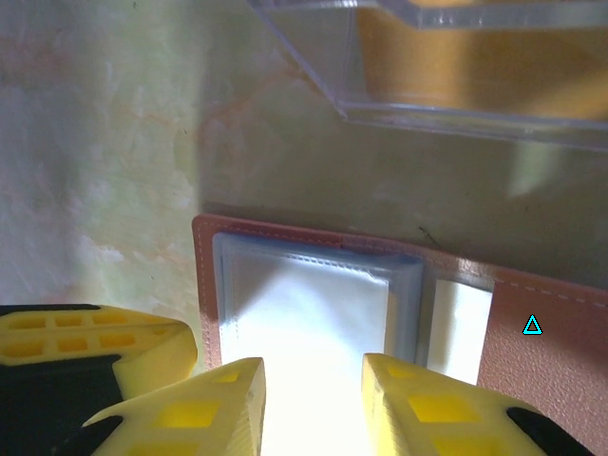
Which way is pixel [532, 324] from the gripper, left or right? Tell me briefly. Looks like right.
